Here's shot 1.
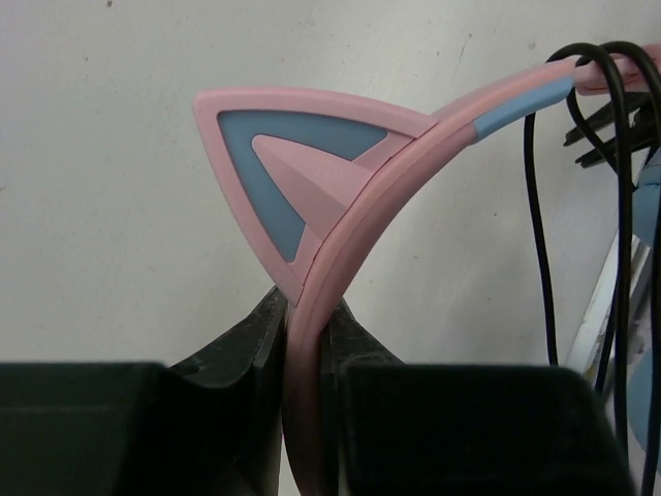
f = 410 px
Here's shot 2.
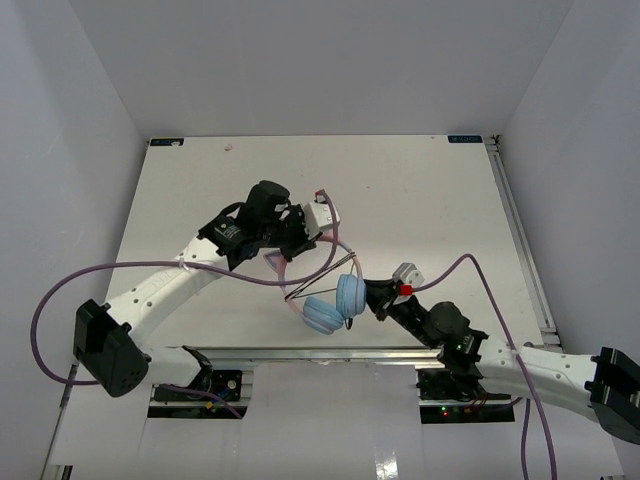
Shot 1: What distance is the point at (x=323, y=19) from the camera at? Approximately 34.4 cm.
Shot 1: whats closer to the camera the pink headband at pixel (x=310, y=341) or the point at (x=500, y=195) The pink headband at pixel (x=310, y=341) is closer.
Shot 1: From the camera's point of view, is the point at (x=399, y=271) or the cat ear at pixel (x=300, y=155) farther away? That's the point at (x=399, y=271).
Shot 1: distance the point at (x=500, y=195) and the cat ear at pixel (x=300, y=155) I'd say 26.9 cm.
